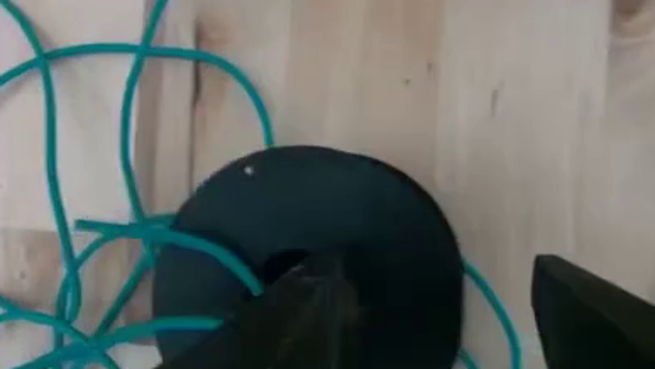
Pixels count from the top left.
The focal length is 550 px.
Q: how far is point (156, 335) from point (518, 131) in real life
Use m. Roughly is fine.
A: 0.11 m
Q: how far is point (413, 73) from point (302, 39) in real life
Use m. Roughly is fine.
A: 0.03 m
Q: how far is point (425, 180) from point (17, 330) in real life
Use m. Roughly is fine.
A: 0.13 m
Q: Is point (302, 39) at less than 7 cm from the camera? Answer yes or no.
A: No
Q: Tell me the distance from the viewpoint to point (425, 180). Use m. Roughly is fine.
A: 0.15 m
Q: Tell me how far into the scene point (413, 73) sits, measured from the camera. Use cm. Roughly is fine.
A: 15 cm
